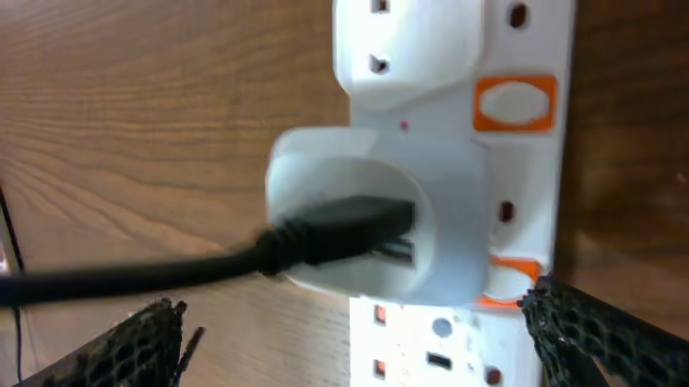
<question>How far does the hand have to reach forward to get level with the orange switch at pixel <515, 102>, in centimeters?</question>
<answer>~2.9 cm.</answer>
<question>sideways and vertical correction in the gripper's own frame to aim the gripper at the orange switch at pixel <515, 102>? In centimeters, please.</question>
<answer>5.0 cm right / 5.3 cm up.</answer>
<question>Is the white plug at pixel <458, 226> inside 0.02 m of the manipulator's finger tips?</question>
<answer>No.</answer>
